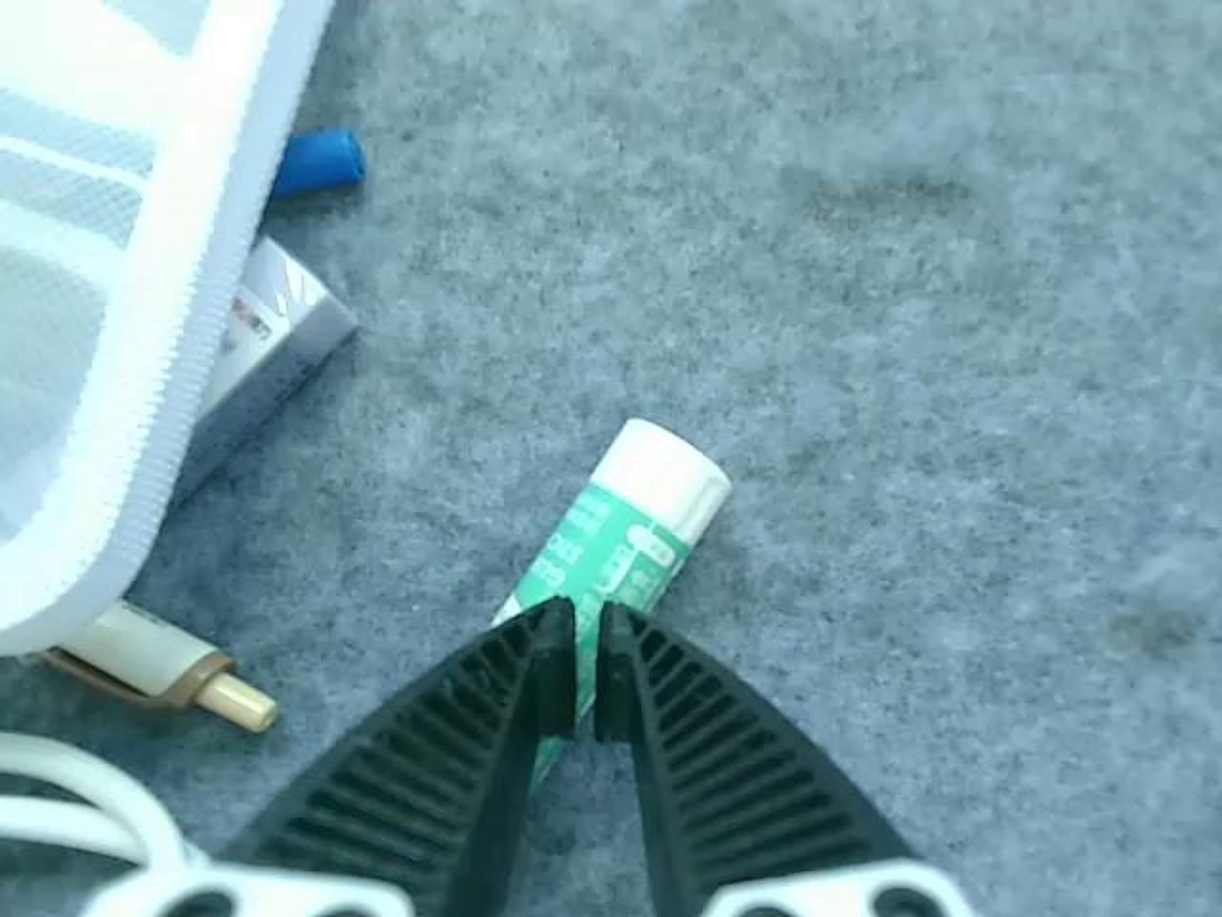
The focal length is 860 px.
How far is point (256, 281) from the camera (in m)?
0.141
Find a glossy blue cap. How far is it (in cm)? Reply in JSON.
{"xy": [316, 161], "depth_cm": 15.2}
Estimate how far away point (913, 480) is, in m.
0.145
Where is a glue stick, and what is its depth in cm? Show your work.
Position in the image: (640, 518)
Endpoints: (556, 528), (660, 597)
Apparent size = √((660 - 556)² + (597 - 528)²) = 125 px
True size ≈ 1.9 cm
Distance = focal length × true size / apparent size = 860 × 1.9 / 125 = 13.1 cm
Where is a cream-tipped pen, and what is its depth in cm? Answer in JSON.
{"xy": [163, 677], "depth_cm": 13.2}
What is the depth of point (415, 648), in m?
0.142
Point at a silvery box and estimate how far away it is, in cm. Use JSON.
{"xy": [270, 344], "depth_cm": 13.9}
